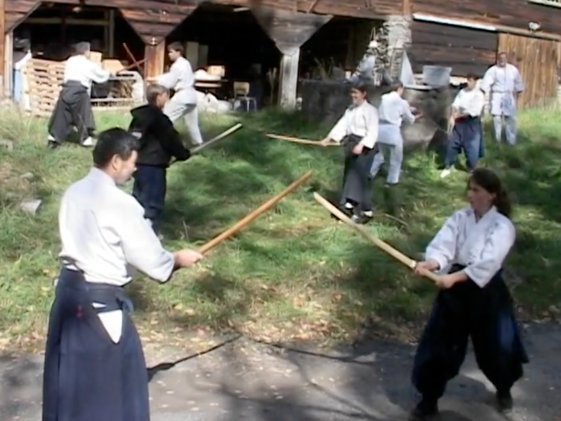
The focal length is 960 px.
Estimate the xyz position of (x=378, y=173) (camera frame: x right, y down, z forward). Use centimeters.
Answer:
(125, -47, 1226)

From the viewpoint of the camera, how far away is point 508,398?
18.7ft

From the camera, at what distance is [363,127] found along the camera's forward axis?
32.4ft

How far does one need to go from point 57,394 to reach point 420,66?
16.3m

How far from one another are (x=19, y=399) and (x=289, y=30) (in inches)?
515

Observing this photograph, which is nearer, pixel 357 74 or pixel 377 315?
pixel 377 315

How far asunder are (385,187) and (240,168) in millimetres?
1798

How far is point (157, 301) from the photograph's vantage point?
293 inches

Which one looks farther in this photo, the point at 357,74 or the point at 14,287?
the point at 357,74

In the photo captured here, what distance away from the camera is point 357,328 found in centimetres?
739

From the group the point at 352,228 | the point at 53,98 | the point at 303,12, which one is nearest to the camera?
the point at 352,228

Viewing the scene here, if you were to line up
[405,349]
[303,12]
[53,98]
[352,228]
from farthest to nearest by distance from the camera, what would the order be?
[303,12]
[53,98]
[352,228]
[405,349]

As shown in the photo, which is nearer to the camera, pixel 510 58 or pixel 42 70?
pixel 42 70

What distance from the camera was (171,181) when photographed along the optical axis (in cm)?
1104

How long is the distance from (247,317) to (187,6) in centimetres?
1027

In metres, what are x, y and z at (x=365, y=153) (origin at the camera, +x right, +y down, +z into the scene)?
(0.88, -0.59, 9.96)

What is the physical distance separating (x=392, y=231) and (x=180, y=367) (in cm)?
404

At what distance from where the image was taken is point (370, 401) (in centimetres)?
591

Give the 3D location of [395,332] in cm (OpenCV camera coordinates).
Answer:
(89, 94, 742)

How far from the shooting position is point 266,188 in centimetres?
1109

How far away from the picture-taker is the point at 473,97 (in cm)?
1282

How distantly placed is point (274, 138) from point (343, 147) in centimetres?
161

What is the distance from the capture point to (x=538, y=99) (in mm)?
21436
